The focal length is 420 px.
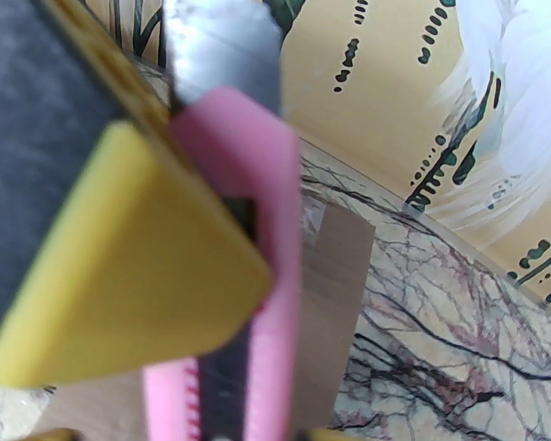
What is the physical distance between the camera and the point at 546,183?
434mm

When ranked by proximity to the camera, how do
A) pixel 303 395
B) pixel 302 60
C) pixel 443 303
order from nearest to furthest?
pixel 303 395 < pixel 443 303 < pixel 302 60

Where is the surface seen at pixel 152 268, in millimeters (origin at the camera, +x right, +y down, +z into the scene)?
(-13, 5, 42)

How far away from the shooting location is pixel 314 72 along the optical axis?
0.515m

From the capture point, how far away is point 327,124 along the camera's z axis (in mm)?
560

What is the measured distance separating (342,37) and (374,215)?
221mm

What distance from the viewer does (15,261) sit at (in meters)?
0.033

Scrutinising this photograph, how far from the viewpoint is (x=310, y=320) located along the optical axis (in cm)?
22.8

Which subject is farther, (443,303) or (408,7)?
(443,303)

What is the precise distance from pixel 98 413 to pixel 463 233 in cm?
52.6

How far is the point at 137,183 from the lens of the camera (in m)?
0.035

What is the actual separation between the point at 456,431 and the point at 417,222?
273mm

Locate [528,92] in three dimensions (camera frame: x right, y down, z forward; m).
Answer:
(0.295, -0.135, 0.383)

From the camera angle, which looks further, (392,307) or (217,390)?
(392,307)

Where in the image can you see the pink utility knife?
(280, 205)

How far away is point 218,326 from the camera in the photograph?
6.0 cm

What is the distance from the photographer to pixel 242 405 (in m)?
0.079

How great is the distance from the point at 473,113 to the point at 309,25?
22.5 centimetres
